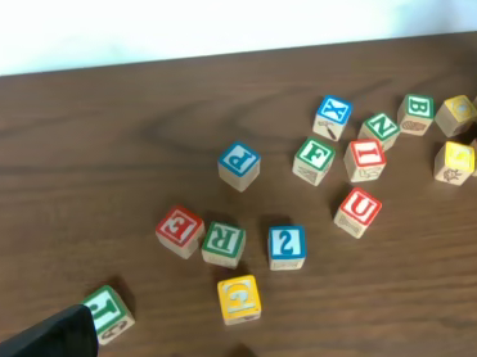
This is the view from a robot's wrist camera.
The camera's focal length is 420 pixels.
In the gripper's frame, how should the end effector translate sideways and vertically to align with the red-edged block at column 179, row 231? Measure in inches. left by 3.7 in / down by 4.7 in
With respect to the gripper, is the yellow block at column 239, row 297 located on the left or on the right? left
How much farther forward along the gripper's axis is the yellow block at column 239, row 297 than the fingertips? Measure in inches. 7.3 in
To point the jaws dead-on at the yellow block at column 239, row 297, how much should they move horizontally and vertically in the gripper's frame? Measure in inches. left by 1.6 in / down by 6.1 in
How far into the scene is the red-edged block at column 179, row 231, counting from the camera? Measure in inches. 13.8 in
